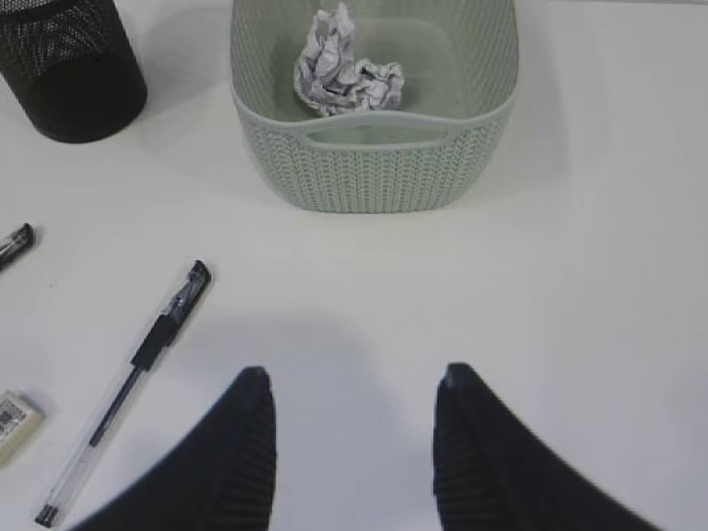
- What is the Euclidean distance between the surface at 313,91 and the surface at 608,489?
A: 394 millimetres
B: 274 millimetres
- B
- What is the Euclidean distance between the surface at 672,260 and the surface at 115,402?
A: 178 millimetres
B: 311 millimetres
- B
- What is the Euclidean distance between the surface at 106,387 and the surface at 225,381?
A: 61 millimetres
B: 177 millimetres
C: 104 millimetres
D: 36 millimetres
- A
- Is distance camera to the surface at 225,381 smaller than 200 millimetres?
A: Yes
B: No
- B
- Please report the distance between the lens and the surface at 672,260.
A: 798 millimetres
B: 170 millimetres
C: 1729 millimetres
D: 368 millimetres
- D
